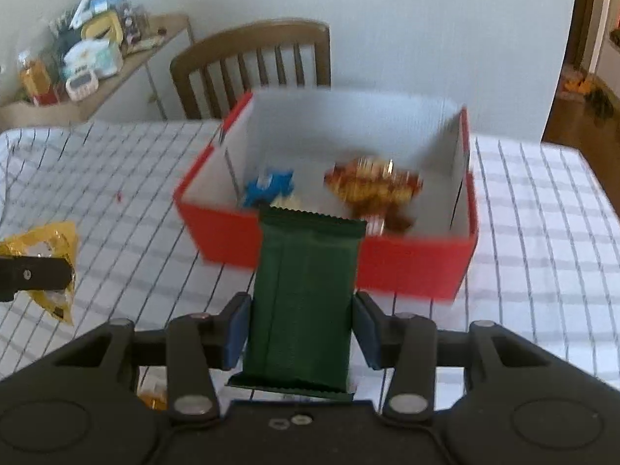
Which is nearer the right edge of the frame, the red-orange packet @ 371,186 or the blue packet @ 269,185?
The red-orange packet.
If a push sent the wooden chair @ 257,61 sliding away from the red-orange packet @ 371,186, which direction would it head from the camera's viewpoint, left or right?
Left.
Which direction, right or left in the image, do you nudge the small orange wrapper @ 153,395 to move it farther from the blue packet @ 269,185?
Left.
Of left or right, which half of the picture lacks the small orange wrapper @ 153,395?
Right.
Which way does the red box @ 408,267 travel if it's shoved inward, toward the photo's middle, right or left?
Left.
